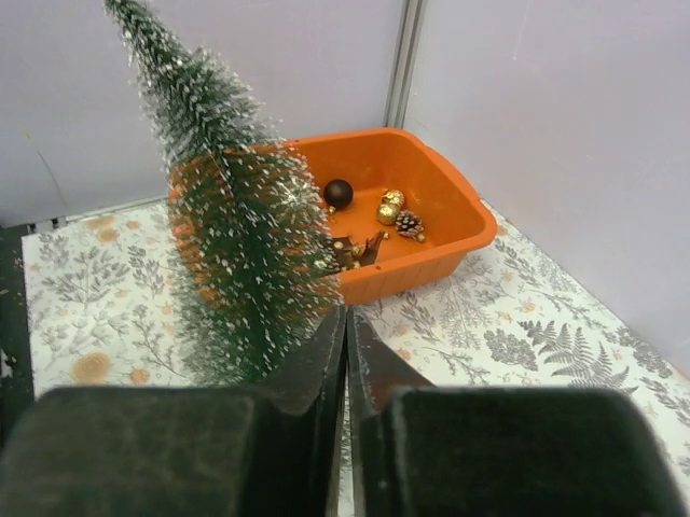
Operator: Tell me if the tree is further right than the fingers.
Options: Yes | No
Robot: No
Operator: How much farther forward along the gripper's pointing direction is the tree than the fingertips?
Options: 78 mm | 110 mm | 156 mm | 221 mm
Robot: 78 mm
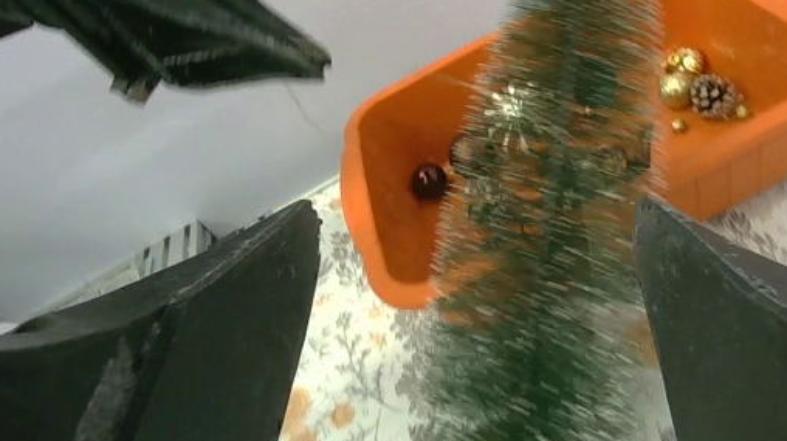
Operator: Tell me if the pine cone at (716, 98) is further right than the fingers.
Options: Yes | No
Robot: Yes
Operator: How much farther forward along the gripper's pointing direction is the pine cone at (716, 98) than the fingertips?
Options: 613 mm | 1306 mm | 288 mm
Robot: 288 mm
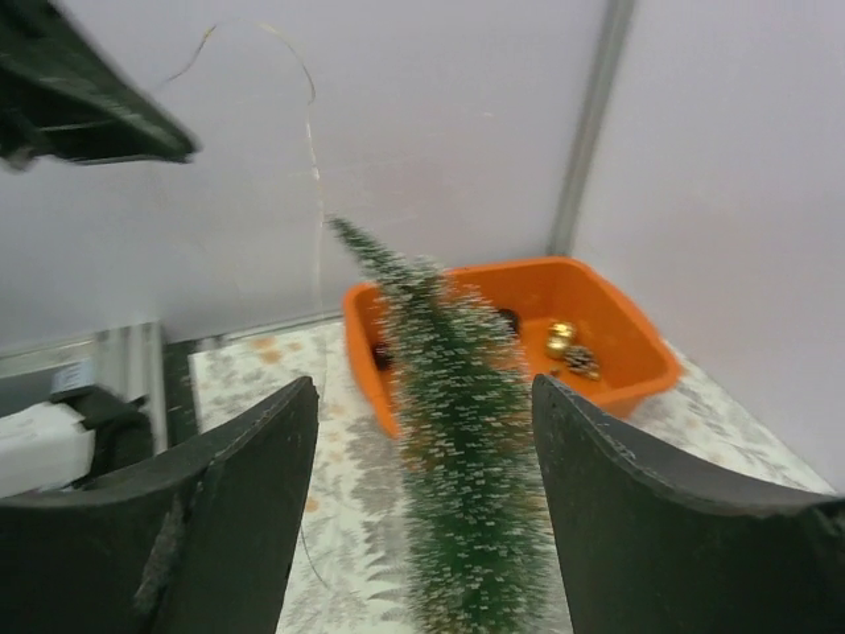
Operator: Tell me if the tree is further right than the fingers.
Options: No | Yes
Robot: Yes
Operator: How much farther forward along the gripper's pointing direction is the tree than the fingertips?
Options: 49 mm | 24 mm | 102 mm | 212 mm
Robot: 24 mm
